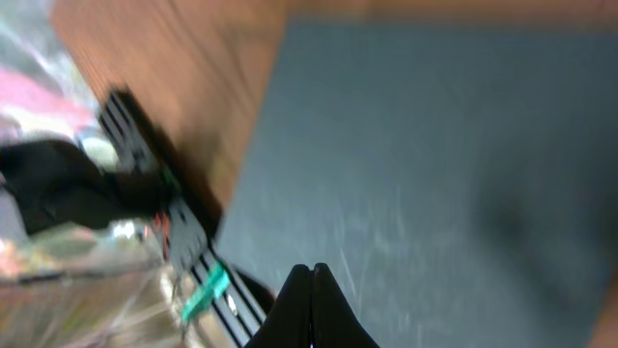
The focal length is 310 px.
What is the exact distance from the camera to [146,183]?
0.357 meters

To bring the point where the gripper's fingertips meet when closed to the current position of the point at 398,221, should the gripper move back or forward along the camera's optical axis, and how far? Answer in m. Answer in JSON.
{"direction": "forward", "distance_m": 0.156}

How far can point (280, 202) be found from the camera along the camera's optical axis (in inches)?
12.29

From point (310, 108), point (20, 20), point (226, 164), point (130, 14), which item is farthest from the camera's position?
point (20, 20)

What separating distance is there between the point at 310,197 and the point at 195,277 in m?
0.169

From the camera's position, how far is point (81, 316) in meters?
1.571

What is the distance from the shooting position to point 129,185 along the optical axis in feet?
1.108

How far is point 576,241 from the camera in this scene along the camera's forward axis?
0.635 feet

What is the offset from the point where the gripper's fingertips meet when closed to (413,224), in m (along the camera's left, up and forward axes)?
(-0.084, -0.006, 0.150)

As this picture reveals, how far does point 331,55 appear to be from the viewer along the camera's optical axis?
0.293 meters

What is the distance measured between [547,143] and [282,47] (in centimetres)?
24.5

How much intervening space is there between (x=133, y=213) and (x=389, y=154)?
0.903 ft

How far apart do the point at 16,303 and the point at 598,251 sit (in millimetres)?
2014

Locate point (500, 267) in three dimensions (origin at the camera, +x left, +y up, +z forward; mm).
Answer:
(-133, -65, 213)

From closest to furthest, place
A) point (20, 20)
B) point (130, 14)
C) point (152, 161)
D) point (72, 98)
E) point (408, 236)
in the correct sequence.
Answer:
point (408, 236)
point (152, 161)
point (130, 14)
point (20, 20)
point (72, 98)

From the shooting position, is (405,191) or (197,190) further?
(197,190)

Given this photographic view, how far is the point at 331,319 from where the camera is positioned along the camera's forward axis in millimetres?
64

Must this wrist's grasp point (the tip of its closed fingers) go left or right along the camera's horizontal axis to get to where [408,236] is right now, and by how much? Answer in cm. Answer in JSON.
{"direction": "right", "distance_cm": 8.1}

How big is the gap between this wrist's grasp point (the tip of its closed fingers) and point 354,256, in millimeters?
181

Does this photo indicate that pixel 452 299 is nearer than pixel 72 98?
Yes

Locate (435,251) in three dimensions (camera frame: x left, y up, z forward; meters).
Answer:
(-0.097, -0.060, 0.235)

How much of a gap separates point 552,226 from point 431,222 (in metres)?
0.074

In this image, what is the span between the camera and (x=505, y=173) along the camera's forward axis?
0.705 ft

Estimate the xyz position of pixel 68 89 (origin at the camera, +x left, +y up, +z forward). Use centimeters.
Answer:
(62.8, 22.0, 81.9)

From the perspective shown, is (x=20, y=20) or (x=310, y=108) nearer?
(x=310, y=108)

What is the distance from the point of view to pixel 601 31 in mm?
196

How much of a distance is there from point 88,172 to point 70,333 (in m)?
1.878
